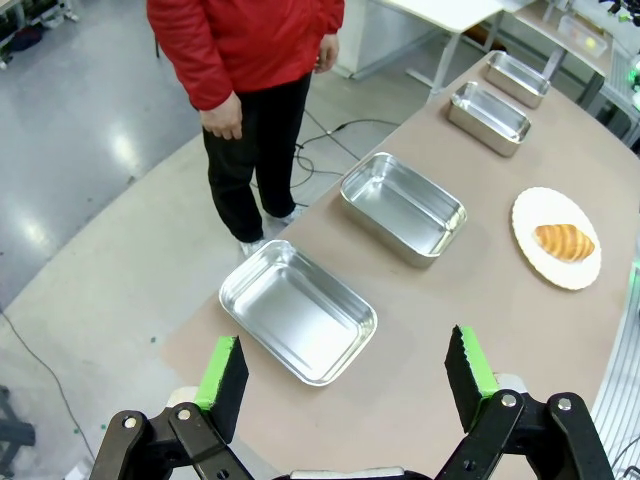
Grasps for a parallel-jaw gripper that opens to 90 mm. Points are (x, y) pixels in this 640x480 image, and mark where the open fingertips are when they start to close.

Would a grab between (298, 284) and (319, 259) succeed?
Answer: Yes

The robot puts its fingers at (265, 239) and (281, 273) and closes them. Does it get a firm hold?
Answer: Yes

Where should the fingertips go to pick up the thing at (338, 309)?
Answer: [[246, 349], [267, 334]]

